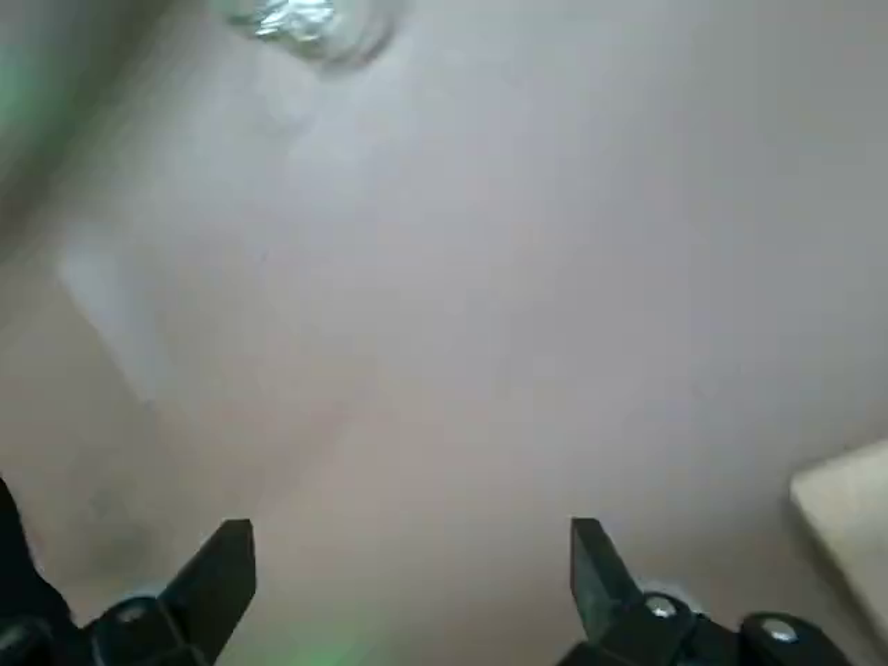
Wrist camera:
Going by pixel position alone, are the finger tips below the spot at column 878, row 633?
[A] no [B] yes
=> [A]
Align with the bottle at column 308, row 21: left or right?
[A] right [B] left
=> [B]
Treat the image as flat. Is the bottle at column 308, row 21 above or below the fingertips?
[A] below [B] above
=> [B]
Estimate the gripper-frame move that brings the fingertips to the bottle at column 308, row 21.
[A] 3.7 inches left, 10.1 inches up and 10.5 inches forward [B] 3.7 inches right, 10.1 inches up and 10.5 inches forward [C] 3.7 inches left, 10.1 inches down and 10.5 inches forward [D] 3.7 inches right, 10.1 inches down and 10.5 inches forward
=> [A]
